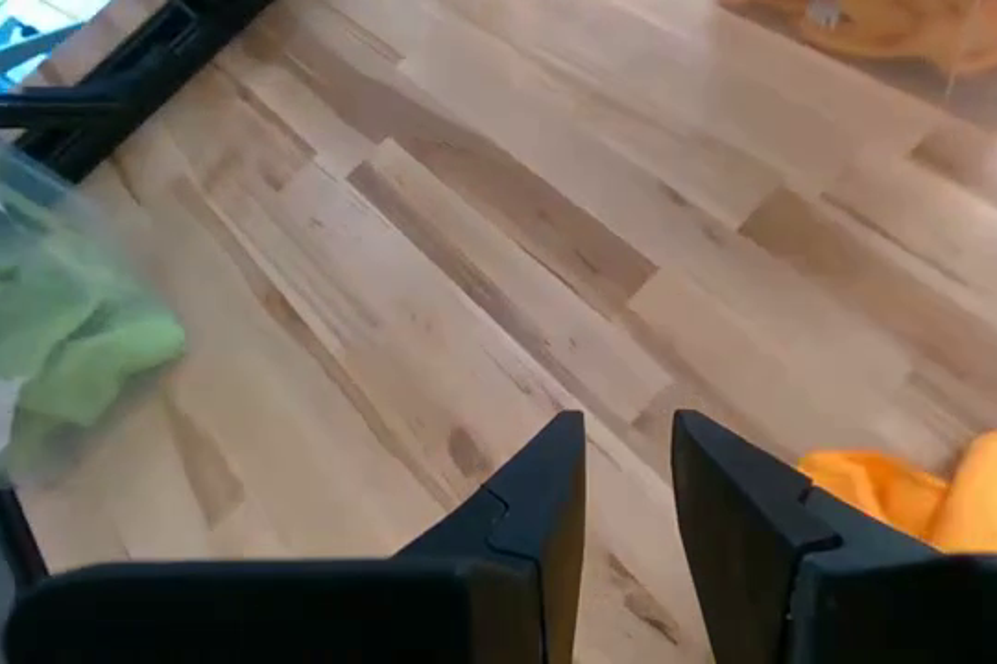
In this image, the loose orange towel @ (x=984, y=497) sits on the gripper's right.
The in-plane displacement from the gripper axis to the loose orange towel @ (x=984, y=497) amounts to 15.5 cm right and 9.2 cm down.
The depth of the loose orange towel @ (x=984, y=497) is 24.2 cm.
